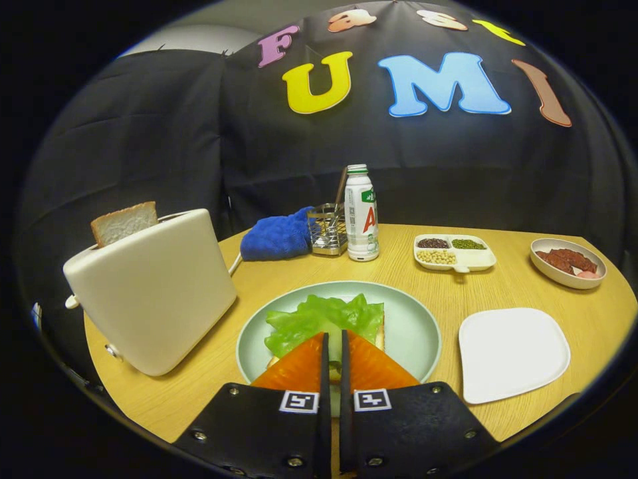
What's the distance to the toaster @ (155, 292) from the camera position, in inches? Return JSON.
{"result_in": 6.5}
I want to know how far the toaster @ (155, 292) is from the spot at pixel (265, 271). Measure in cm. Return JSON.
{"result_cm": 27.5}
